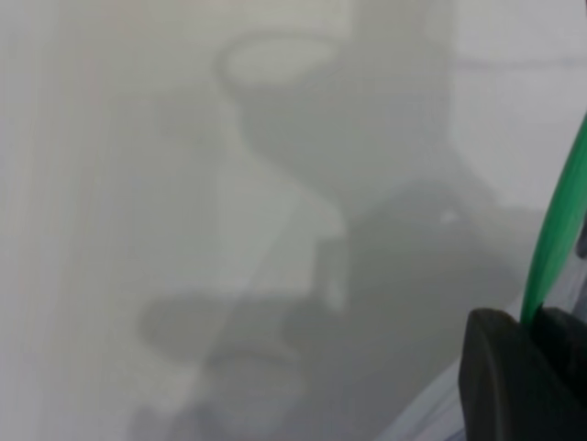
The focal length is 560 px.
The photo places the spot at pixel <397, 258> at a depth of 0.304 meters.
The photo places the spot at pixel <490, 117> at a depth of 0.334 meters.
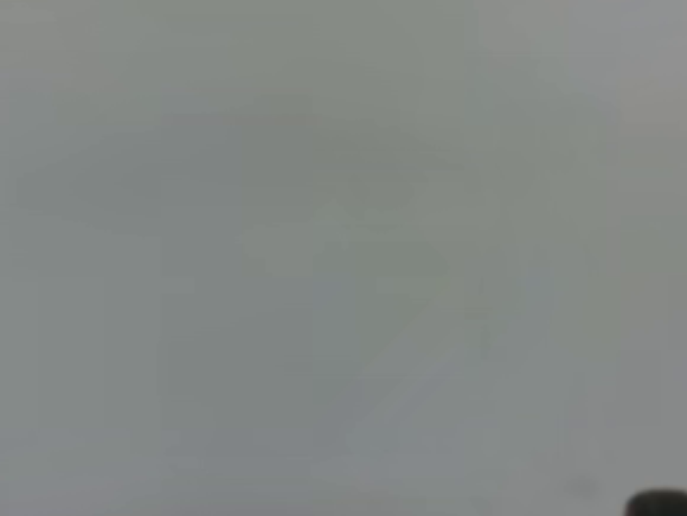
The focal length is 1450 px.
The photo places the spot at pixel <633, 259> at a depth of 0.498 meters.
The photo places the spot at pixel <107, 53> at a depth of 0.519 meters.
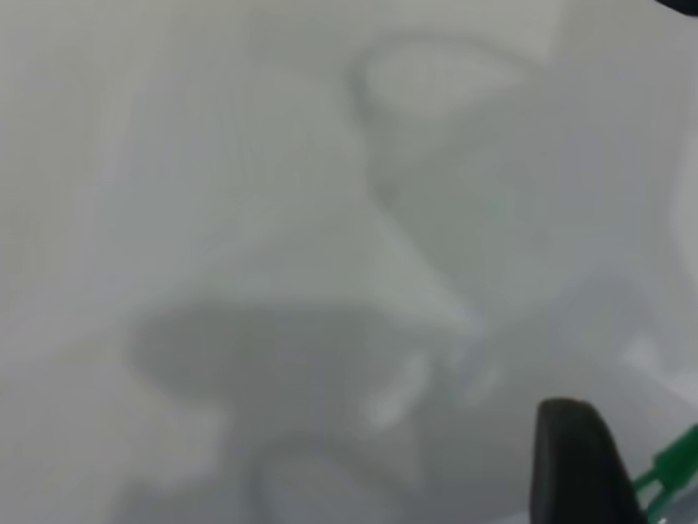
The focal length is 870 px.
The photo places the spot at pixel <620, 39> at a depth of 0.360 meters.
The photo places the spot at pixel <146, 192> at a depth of 0.328 meters.
